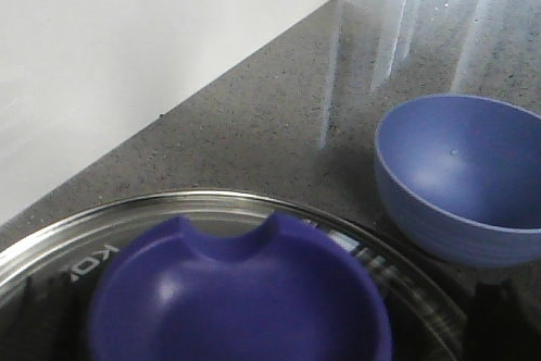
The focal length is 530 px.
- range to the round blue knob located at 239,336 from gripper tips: 1 centimetre
